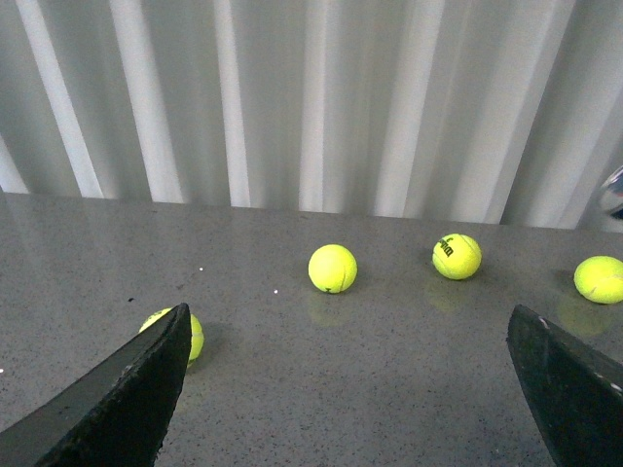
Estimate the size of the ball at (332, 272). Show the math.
Real size ≈ 6.7 cm
Edges: (332, 244), (332, 293)
Apparent size = 293 - 244 = 49 px
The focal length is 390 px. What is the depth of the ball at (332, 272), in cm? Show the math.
Depth = focal length · real size / apparent size = 390 · 6.7 / 49 = 53.3 cm
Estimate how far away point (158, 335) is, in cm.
8.4
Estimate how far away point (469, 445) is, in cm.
36.7
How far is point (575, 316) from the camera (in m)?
0.54
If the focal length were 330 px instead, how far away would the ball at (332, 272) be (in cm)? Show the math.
Depth = focal length · real size / apparent size = 330 · 6.7 / 49 = 45.1 cm
